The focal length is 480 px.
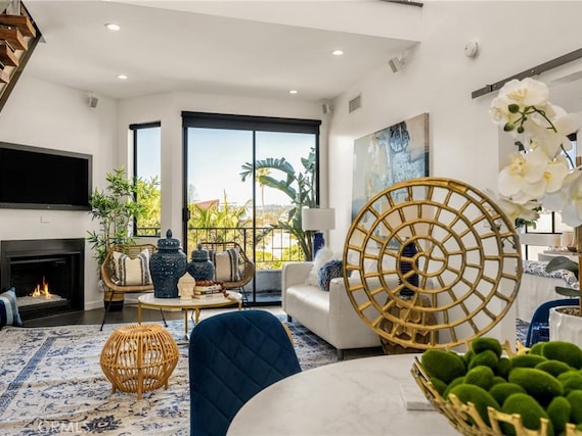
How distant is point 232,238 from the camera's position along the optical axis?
21.0ft

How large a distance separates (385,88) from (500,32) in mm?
1721

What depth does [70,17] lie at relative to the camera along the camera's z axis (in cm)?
391

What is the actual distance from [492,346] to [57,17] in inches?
167

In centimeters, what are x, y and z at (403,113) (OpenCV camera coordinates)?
(107, -99, 456)

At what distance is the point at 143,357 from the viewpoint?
300cm

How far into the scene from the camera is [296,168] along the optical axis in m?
6.61

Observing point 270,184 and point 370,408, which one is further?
point 270,184

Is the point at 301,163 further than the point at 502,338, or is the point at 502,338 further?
the point at 301,163

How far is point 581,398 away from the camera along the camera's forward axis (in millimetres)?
575

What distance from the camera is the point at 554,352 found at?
2.42 ft

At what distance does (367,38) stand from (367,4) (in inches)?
10.8

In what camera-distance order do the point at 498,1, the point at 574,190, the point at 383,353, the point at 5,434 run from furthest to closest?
the point at 383,353 > the point at 498,1 > the point at 5,434 > the point at 574,190

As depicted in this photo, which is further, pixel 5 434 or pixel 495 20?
pixel 495 20

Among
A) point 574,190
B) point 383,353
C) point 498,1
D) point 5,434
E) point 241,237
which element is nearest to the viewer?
point 574,190

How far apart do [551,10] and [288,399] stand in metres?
2.90

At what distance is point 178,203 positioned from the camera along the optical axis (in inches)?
238

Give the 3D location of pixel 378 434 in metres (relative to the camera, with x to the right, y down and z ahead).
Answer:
(0.15, 0.38, 0.83)

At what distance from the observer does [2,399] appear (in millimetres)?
2916

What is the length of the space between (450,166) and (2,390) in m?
3.53

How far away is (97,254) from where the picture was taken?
6.09m

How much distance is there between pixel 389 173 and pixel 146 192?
3215 mm

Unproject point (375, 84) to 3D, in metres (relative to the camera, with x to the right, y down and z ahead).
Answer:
(0.91, -1.43, 5.14)
